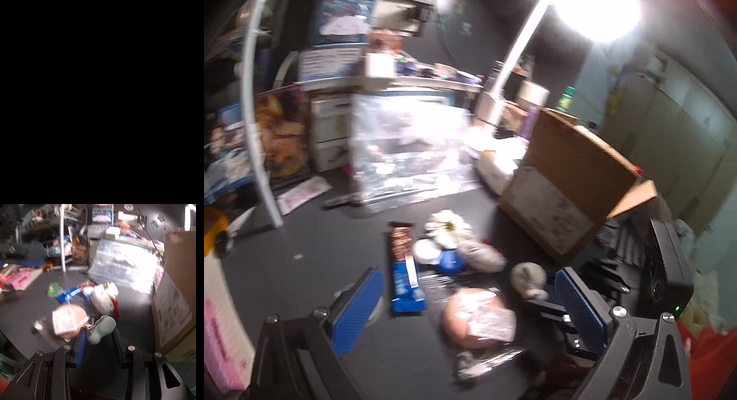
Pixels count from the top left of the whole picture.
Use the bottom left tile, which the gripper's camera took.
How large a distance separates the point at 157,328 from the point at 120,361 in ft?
0.389

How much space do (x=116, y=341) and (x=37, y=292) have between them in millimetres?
265

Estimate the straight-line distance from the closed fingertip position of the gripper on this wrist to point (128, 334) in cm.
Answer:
5.8

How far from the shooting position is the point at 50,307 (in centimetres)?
19.2

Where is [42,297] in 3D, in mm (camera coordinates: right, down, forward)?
(-150, -13, 220)

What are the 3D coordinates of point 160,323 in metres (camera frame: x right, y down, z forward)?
(0.111, 0.036, 0.135)

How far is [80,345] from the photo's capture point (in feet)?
0.261

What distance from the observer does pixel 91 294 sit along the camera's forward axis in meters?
0.175

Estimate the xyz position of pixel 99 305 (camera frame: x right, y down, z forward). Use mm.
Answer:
(2, 6, 162)

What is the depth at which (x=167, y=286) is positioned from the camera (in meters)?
0.131

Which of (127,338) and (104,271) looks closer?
(127,338)

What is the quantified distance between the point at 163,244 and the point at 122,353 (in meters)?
0.405

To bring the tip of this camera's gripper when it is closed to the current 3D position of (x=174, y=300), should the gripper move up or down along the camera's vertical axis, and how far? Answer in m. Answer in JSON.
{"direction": "up", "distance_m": 0.047}

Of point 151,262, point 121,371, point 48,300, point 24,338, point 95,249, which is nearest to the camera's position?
point 121,371

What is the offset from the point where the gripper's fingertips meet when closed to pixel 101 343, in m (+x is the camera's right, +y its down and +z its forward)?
(0.004, 0.022, 0.008)

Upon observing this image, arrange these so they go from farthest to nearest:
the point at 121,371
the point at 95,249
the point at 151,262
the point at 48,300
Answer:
1. the point at 95,249
2. the point at 151,262
3. the point at 48,300
4. the point at 121,371

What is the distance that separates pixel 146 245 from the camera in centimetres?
27.5

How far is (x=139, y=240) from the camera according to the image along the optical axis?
0.277 metres

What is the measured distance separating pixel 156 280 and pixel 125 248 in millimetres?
190

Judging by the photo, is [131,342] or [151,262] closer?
[131,342]

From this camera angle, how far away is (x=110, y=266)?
0.302 meters

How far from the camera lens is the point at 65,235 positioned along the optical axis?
33.2 centimetres

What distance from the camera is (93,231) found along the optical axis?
1.066 feet

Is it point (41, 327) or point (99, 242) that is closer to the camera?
point (41, 327)

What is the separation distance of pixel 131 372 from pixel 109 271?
29.6 centimetres

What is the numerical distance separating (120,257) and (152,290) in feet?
0.518

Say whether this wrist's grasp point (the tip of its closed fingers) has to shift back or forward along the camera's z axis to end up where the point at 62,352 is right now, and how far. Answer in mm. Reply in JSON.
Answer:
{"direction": "back", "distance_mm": 62}
